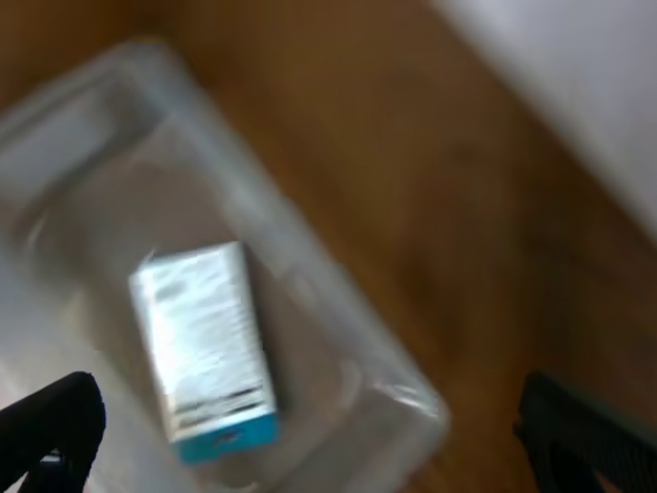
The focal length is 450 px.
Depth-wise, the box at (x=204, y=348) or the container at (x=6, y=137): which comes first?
The container, I think.
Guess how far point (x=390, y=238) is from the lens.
Its depth is about 39.1 centimeters.
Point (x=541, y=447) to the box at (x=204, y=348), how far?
Close to 27.4 centimeters.
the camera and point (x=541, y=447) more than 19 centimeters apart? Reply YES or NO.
NO
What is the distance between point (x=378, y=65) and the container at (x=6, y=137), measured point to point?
Close to 30.2 centimeters.
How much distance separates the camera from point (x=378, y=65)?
It's 40.8 centimeters away.
